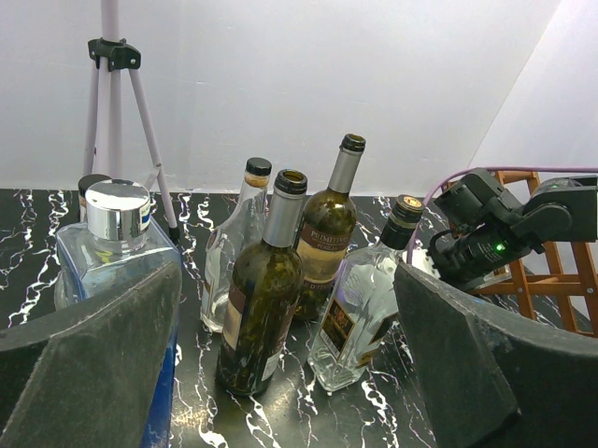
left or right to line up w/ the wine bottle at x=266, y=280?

left

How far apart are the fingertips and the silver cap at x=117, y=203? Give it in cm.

11.4

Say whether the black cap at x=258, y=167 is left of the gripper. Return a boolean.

True

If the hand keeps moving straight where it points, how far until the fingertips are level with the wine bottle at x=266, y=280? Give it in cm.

10.5

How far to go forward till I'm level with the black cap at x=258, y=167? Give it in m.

0.228

